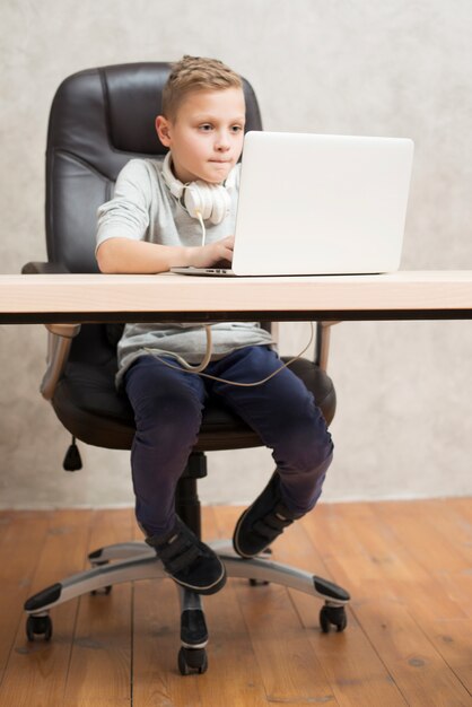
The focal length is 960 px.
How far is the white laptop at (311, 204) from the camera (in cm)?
120.7
